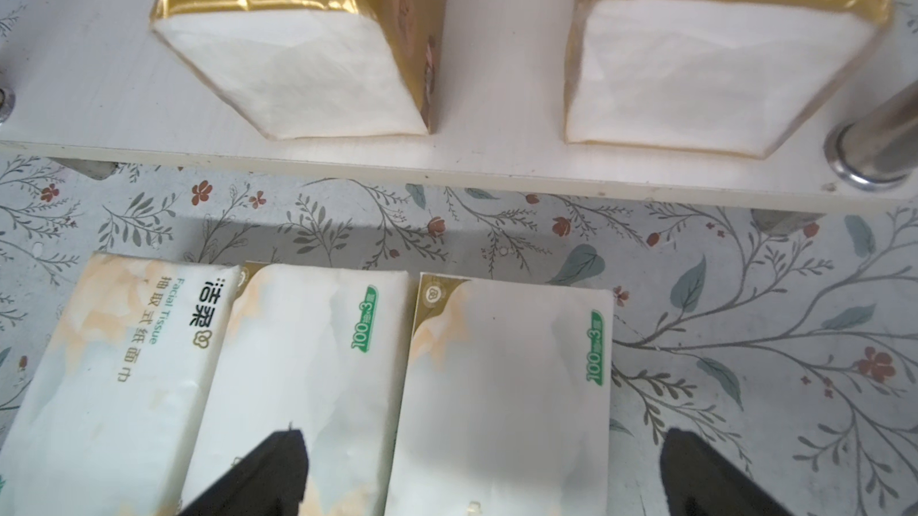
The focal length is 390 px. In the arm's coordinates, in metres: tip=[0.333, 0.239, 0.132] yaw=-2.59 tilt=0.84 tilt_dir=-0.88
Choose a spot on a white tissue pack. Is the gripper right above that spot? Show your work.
White tissue pack: at (496, 488)
Spot straight below the gripper: (508, 434)
Offset right in the picture ≈ -0.005 m
Offset up in the picture ≈ -0.017 m
Picture right, in the arm's axes = (cos(yaw), sin(yaw)) = (cos(-2.59), sin(-2.59)) = (-0.852, -0.524)
Picture up, in the arm's axes = (-sin(yaw), cos(yaw)) = (0.524, -0.852)
Move = offset right × picture right + offset up × picture up = -0.005 × (-0.852, -0.524) + (-0.017) × (0.524, -0.852) = (-0.005, 0.017) m
Target = tip + move = (0.333, 0.239) + (-0.005, 0.017) = (0.328, 0.256) m
Distance to move = √((-0.005)² + 0.017²) = 0.018 m
Lined up (within 0.02 m)? 0.018 < 0.02, so yes
